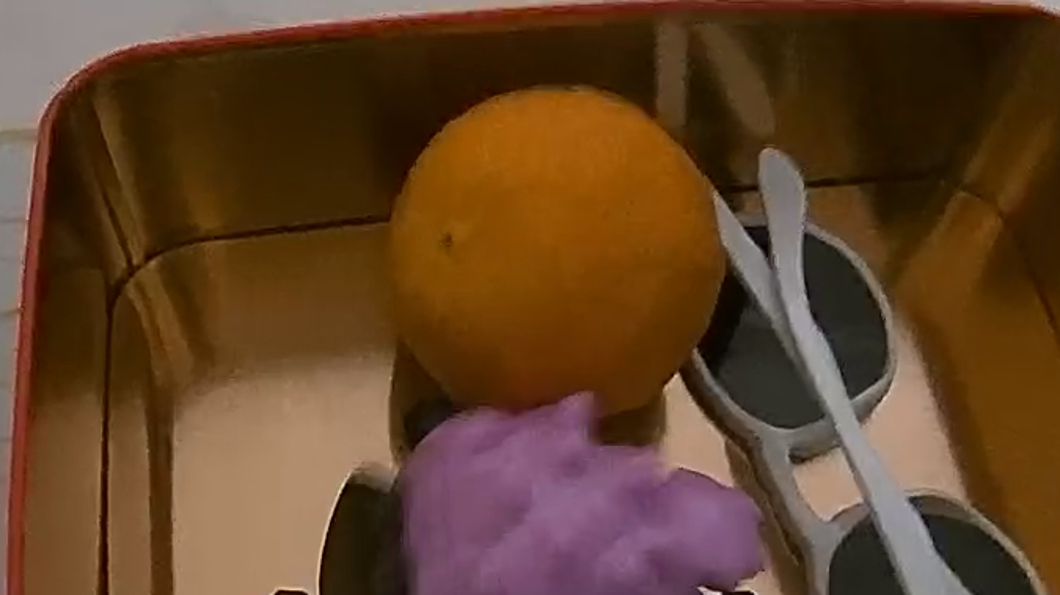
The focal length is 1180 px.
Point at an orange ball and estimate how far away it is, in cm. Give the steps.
Position in the image: (558, 258)
Edge pixels: (390, 241), (723, 256)
Span in pixels = √((723 - 390)² + (256 - 241)²) = 333 px
Physical span ≈ 4.9 cm
Depth = focal length · physical span / span in pixels = 1180 · 4.9 / 333 = 17.4 cm
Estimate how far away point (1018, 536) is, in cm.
20.0
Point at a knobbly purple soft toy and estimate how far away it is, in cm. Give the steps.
Position in the image: (558, 554)
Edge pixels: (408, 586), (706, 593)
Span in pixels = √((706 - 408)² + (593 - 586)²) = 298 px
Physical span ≈ 3.7 cm
Depth = focal length · physical span / span in pixels = 1180 · 3.7 / 298 = 14.7 cm
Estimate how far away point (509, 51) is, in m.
0.184
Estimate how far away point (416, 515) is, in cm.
14.9
